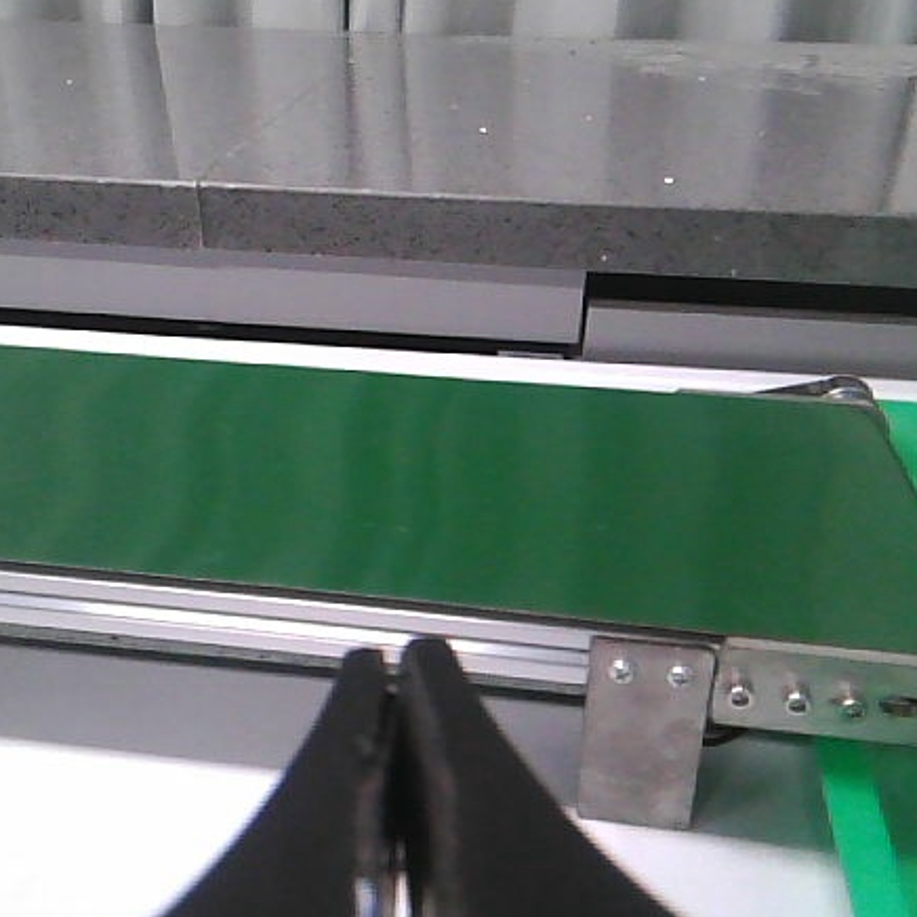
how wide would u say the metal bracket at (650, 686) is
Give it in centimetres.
3.2 centimetres.
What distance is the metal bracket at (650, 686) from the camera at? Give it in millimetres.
291 millimetres.
